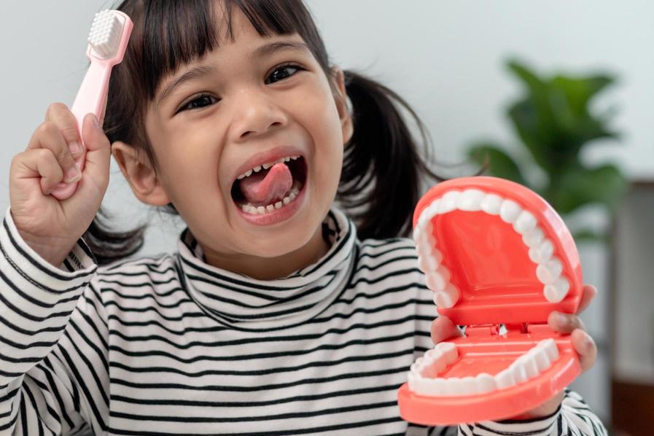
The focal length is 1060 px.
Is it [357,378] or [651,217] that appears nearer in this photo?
[357,378]

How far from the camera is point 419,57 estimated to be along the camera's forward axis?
2059mm

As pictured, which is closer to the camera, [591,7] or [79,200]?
[79,200]

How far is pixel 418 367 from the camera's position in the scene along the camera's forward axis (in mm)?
692

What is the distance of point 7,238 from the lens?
2.68 feet

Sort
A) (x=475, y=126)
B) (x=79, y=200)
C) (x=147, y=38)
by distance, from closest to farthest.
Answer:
1. (x=79, y=200)
2. (x=147, y=38)
3. (x=475, y=126)

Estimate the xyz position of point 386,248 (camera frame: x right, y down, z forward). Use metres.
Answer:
(0.06, 0.03, 1.14)

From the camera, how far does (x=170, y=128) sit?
1.00 meters

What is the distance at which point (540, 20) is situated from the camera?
2493 millimetres

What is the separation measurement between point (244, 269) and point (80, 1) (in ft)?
1.11

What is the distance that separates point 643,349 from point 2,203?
2099 millimetres

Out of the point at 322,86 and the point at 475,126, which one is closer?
the point at 322,86

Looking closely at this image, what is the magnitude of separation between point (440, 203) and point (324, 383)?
0.39m

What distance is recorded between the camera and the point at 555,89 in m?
2.17

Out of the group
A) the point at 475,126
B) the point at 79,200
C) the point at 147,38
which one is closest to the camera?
the point at 79,200

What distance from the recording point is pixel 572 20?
8.53ft

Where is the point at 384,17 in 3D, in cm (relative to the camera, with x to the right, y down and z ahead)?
(10, -35, 185)

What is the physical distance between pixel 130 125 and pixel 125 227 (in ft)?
0.76

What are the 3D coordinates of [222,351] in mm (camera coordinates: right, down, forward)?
(-103, 131, 1045)

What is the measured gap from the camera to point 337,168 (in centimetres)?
101

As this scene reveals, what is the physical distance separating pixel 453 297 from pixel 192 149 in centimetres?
33

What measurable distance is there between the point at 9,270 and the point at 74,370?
0.69ft

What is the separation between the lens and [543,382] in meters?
0.64
